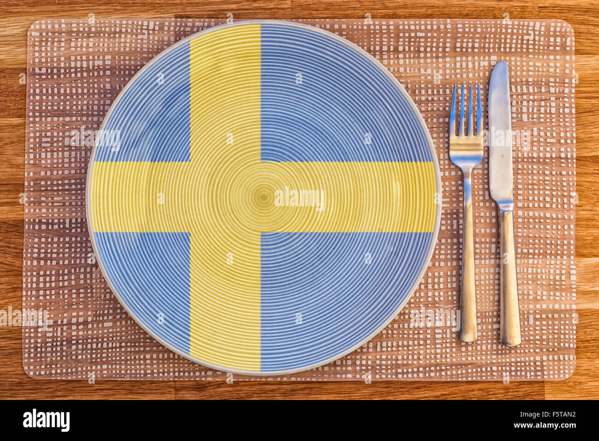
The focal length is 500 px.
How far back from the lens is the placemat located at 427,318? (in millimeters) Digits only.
398
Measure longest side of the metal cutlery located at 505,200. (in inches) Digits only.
8.8
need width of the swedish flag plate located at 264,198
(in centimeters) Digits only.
27.7
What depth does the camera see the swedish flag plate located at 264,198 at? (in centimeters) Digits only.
39.8
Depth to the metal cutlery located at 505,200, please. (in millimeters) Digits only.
394
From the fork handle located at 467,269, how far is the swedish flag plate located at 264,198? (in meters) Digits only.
0.170
